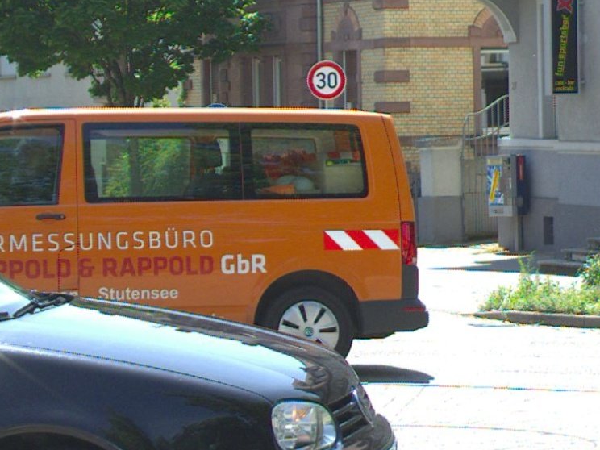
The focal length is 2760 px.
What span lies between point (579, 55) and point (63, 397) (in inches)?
1368

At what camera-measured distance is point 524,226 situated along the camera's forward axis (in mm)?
47400

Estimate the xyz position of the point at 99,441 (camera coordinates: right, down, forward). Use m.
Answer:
(-0.54, 0.58, 7.54)

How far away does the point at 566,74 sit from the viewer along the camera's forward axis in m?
46.0

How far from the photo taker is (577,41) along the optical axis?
1648 inches

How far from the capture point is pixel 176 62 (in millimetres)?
55727

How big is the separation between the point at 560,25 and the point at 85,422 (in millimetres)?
39023

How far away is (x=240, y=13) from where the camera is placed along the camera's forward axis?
184 feet

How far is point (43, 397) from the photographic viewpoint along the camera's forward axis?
7.57 m

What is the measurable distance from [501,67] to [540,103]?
6.67 m

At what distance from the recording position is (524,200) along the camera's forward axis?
4651 centimetres

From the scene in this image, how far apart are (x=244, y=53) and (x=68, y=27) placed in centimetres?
361

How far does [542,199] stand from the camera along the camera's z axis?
151 ft

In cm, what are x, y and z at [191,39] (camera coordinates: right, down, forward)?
(-219, -374, 5596)

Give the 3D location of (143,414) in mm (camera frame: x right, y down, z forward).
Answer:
(-426, 514, 7588)

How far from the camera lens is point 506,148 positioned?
175 feet
